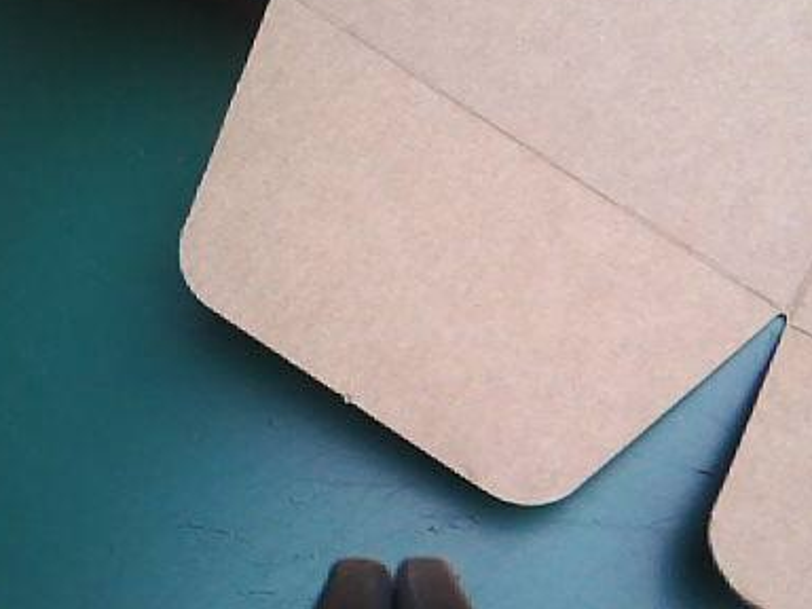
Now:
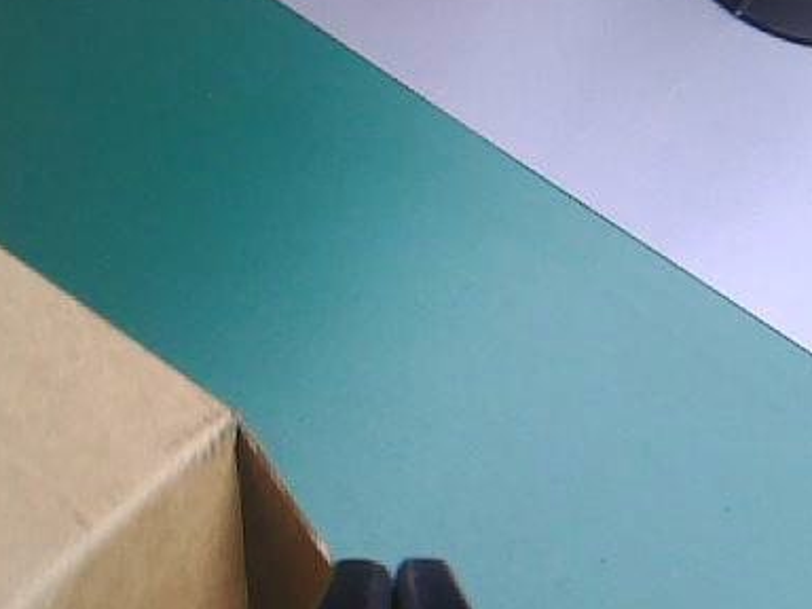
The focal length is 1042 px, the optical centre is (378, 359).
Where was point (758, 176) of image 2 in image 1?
out of view
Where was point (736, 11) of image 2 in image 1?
out of view
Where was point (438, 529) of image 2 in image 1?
out of view
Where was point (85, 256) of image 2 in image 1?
out of view
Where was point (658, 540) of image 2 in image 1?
out of view
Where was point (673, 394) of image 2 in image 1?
out of view
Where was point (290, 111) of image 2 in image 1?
out of view
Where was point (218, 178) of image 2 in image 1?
out of view
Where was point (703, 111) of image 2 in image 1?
out of view
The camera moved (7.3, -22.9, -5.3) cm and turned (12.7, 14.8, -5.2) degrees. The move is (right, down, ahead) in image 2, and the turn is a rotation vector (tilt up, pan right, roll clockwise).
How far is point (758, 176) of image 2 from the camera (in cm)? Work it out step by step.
Match in image 1: out of view, so can't triangulate
Depth by eye: about 76.6 cm
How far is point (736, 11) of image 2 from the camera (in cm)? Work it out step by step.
Match in image 1: out of view, so can't triangulate
Depth by eye: about 86.3 cm
